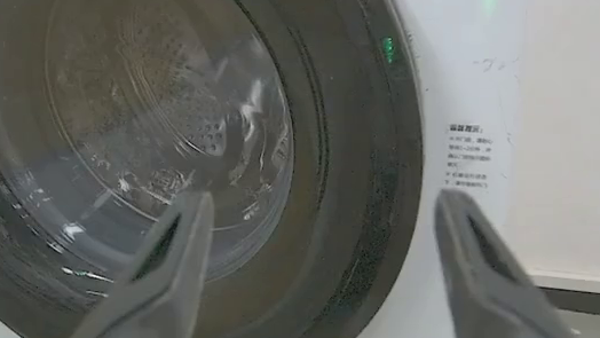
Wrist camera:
Q: What's the length of the vector from the surface at (x=363, y=313) to the surface at (x=326, y=314)? No need to be exact.
A: Around 30 millimetres.
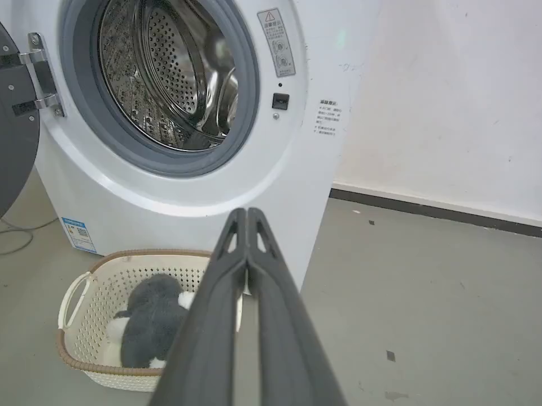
Q: What's the length of the vector from the surface at (x=516, y=21) to the surface at (x=78, y=192)? No need to be exact.
A: Around 1074 millimetres.
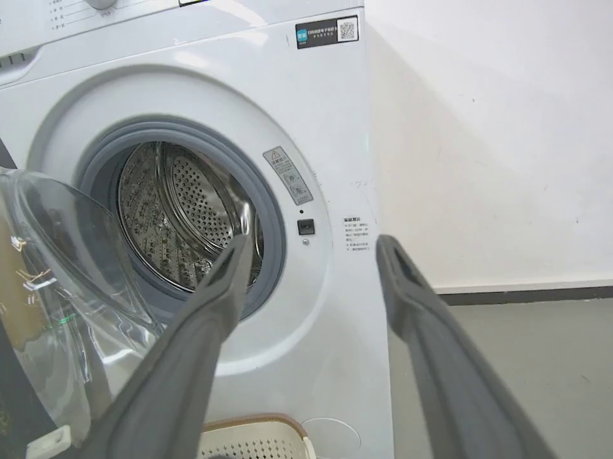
Q: What's the length of the vector from the surface at (x=534, y=90) to the surface at (x=507, y=104)? No need to be exact.
A: Around 64 millimetres.
